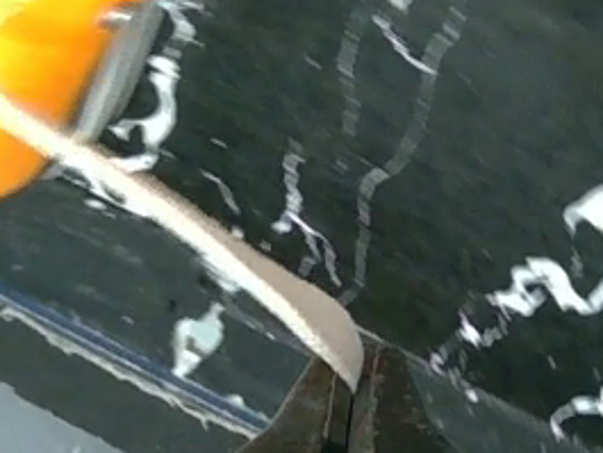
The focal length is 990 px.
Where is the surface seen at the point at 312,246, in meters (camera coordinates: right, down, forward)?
(0.004, 0.006, 0.274)

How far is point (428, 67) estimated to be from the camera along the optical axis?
22.3cm

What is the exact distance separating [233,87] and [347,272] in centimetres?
6.0

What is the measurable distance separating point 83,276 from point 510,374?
0.14 m

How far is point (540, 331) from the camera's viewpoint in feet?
0.84

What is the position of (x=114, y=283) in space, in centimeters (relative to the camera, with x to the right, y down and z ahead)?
(-5.8, 1.8, 32.4)

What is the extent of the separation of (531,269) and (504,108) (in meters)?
0.05

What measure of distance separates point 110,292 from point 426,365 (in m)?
0.11

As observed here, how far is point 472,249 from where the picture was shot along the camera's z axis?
0.25 meters

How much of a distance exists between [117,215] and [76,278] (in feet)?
0.13

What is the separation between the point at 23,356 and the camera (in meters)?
0.37

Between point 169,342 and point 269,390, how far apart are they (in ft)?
0.12

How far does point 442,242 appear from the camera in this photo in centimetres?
25.3

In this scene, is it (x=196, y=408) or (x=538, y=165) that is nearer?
(x=538, y=165)

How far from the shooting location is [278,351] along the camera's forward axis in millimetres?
312

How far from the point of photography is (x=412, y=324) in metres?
0.28

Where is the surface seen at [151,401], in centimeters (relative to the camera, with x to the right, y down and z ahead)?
(-5.1, 6.2, 35.2)

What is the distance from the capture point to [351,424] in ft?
0.36

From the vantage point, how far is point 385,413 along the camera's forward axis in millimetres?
111
